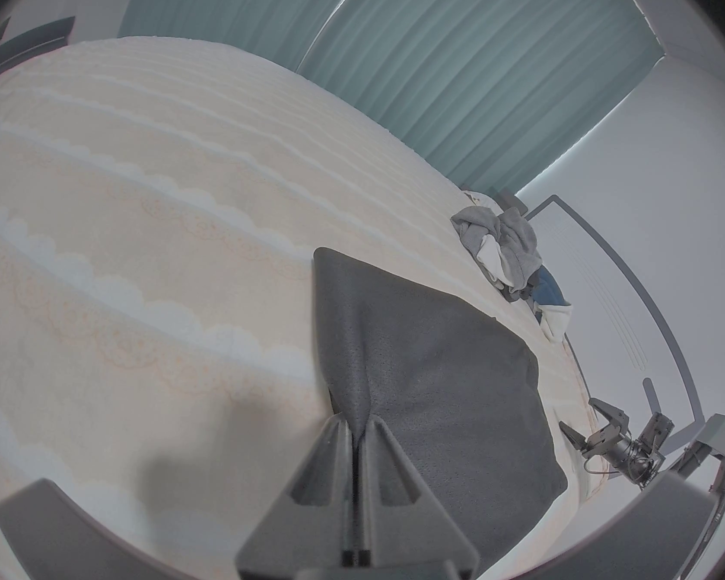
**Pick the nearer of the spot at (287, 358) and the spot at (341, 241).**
The spot at (287, 358) is closer.

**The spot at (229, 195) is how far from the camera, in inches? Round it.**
Roughly 5 inches.

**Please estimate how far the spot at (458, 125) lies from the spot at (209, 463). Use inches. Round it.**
Roughly 68 inches.

